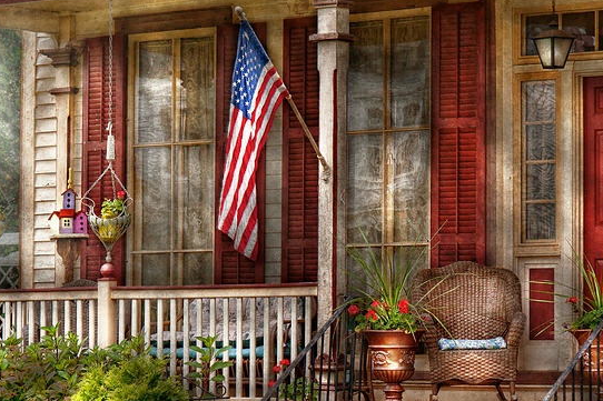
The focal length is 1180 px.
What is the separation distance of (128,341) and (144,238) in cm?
178

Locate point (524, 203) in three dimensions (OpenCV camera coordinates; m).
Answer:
(1.88, 0.03, 9.90)

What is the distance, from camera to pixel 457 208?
10066 mm

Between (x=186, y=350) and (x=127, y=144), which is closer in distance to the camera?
(x=186, y=350)

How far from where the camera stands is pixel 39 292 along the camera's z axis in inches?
397

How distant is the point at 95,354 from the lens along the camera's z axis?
9.32m

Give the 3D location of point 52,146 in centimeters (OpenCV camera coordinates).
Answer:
(-249, -54, 1182)

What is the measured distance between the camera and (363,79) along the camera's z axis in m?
10.6

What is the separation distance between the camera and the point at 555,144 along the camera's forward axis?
9.86 meters

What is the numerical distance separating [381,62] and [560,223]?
2.16 m

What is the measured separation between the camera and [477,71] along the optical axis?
10.1m

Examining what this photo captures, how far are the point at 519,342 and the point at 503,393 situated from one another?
425 millimetres

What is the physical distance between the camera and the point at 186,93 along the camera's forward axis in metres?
11.3

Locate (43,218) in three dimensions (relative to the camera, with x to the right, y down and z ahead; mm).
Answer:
(-2584, 179, 11827)

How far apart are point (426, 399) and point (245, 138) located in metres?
2.56

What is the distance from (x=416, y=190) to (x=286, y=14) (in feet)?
6.85

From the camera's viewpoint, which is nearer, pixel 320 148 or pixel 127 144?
pixel 320 148

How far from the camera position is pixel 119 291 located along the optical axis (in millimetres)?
9755

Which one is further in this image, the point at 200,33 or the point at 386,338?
the point at 200,33

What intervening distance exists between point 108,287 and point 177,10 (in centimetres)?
302

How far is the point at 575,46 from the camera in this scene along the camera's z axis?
32.2 ft
